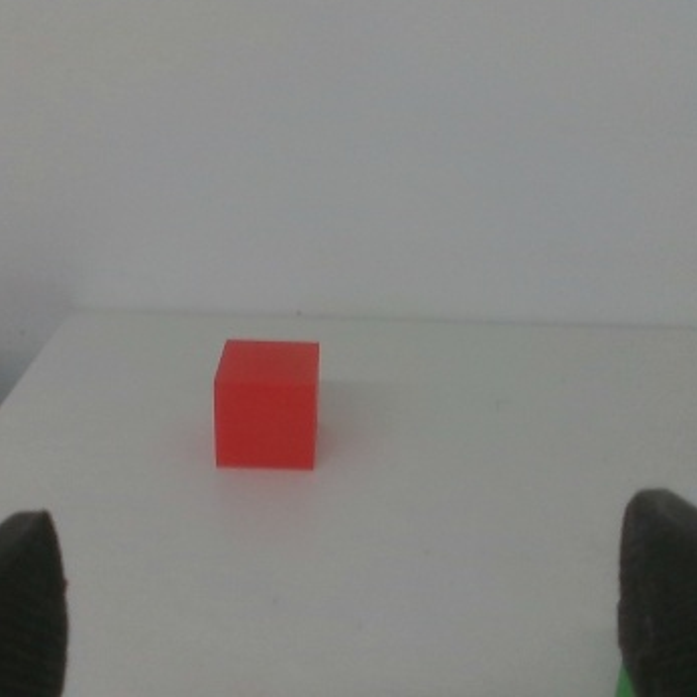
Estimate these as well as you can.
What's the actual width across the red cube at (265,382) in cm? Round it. 5 cm
